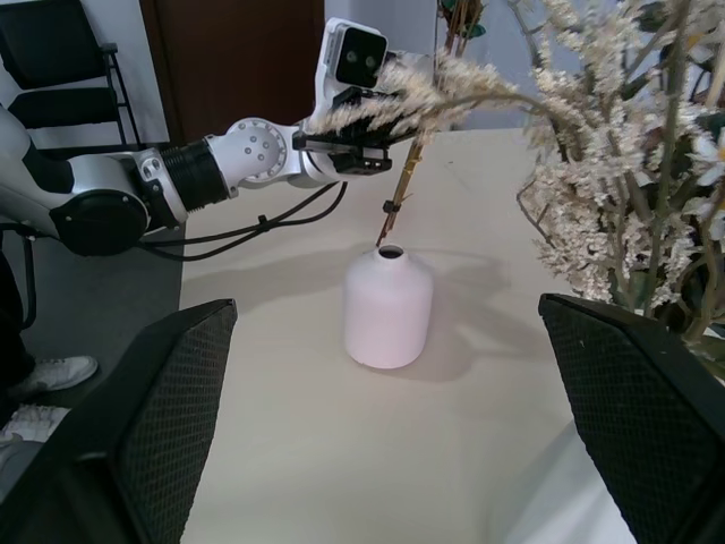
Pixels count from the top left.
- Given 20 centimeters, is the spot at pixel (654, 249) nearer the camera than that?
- Yes.
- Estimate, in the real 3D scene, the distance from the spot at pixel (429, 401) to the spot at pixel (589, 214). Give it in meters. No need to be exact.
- I'd say 0.24 meters.
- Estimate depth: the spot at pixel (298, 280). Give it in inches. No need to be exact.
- Looks like 19 inches.
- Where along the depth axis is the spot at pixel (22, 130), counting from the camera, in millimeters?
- The camera is 320 millimeters from the spot at pixel (22, 130).
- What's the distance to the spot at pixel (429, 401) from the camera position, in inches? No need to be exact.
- About 14 inches from the camera.
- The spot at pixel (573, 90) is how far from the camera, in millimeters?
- Roughly 149 millimeters from the viewpoint.
